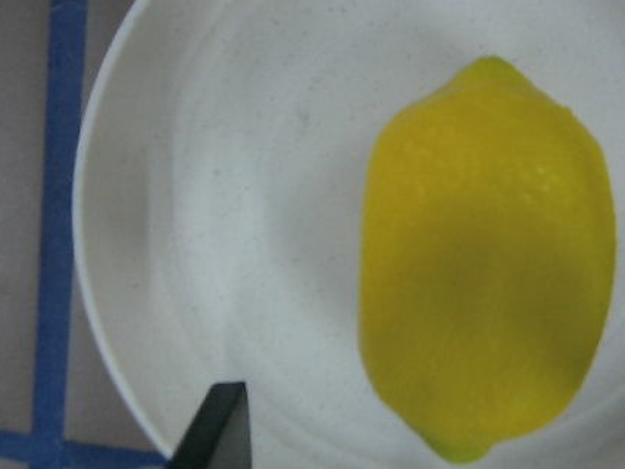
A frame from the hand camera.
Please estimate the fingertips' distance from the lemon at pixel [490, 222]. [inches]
1.9
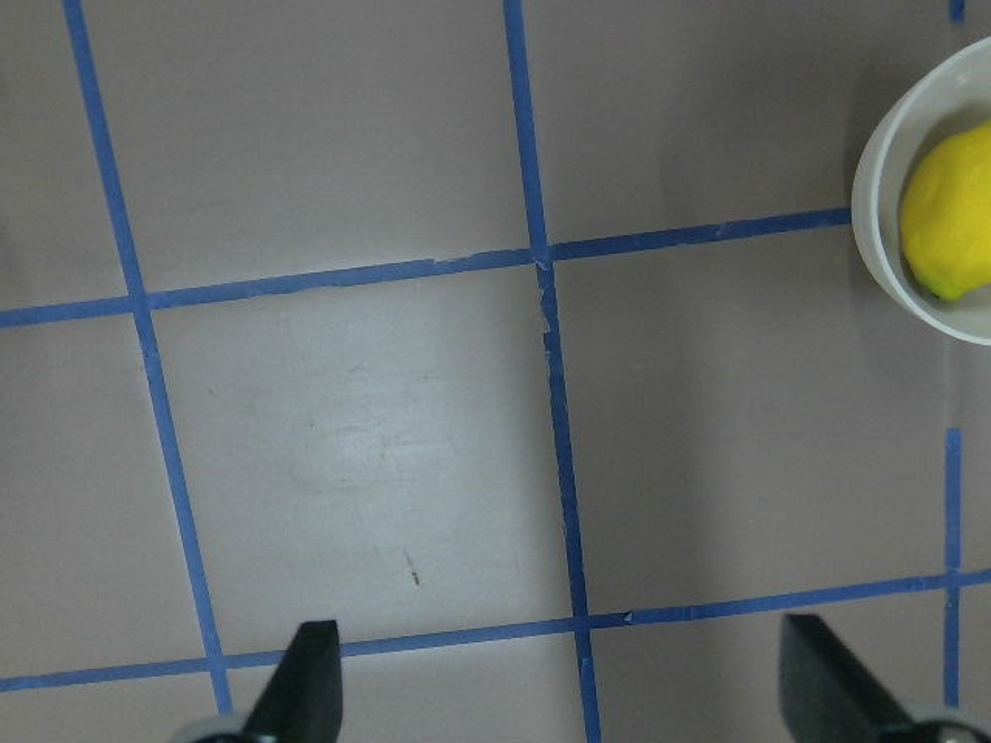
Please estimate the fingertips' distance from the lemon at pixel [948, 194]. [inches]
13.1
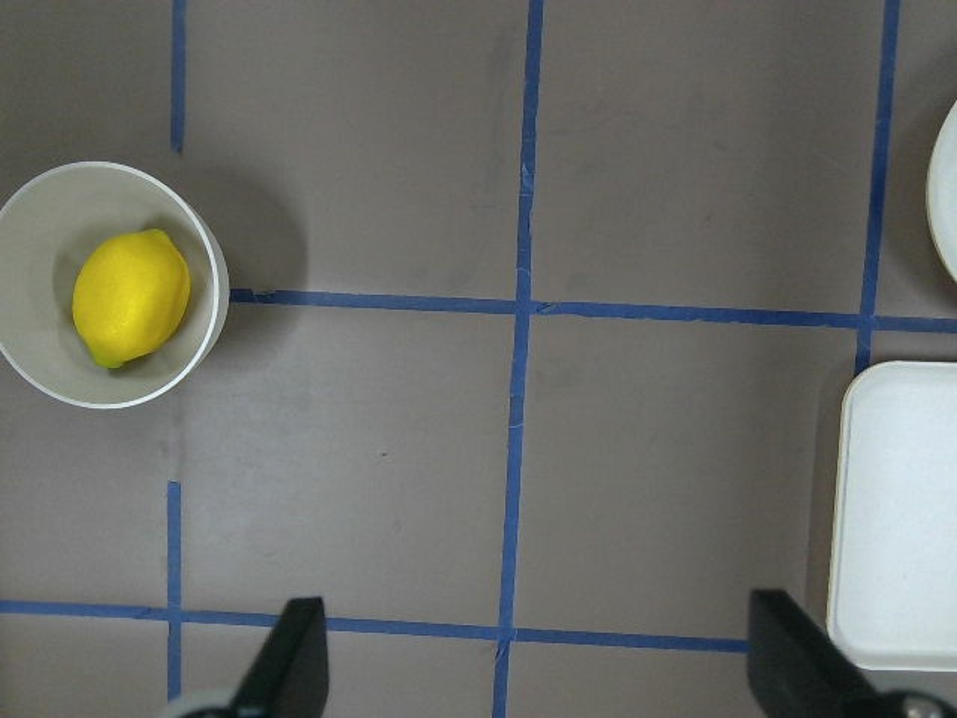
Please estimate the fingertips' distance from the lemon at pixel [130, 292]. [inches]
14.7
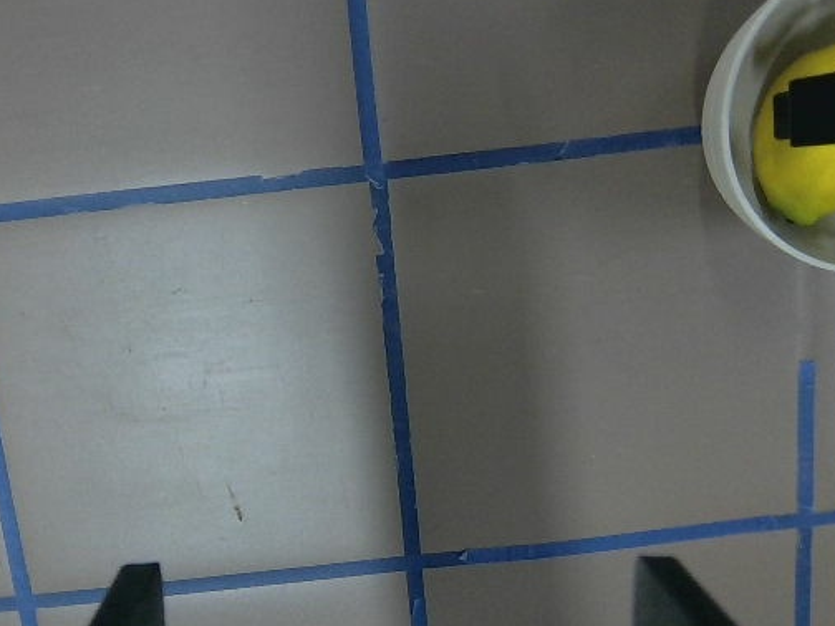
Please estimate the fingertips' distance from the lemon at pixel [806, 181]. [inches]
13.0
